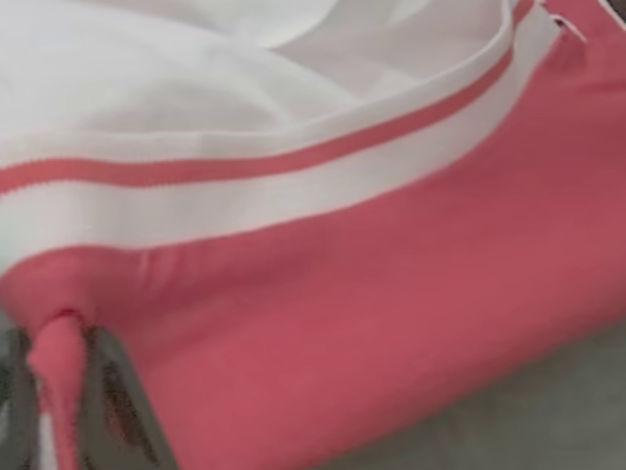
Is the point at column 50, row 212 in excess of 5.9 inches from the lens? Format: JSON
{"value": false}

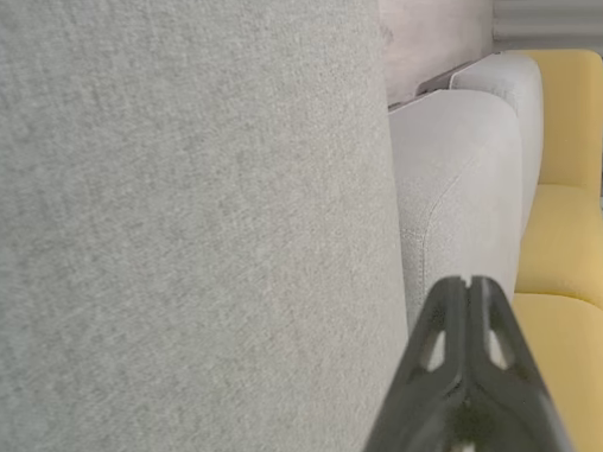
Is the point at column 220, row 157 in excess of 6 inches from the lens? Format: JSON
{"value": true}

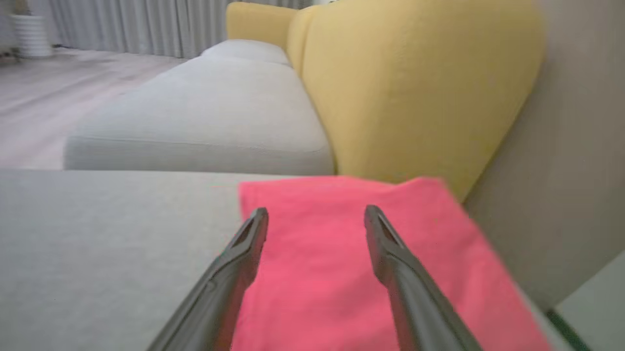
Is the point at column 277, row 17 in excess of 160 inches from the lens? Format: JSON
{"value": false}

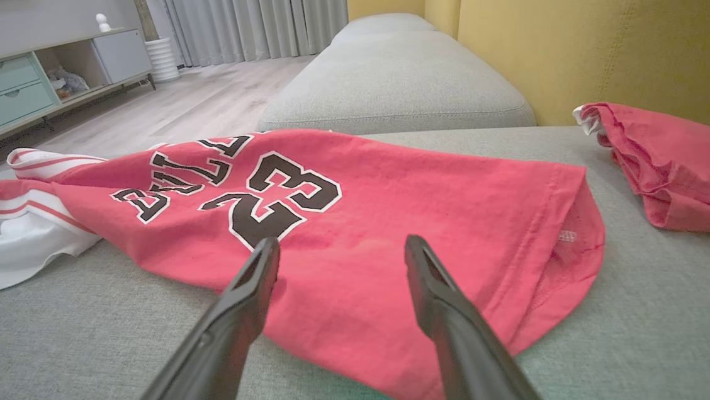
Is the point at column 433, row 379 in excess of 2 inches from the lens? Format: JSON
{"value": true}

